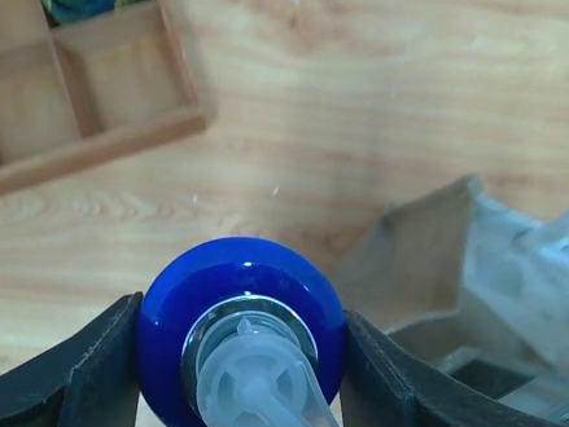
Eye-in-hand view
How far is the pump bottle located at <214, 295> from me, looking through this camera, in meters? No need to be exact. 0.12 m
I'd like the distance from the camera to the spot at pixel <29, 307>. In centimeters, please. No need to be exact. 38 cm
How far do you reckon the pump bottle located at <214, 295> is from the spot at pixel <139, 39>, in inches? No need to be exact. 14 in
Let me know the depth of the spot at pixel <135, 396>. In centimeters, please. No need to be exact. 12 cm
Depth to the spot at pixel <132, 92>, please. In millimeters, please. 406 mm
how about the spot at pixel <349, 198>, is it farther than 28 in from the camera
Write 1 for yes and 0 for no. 0
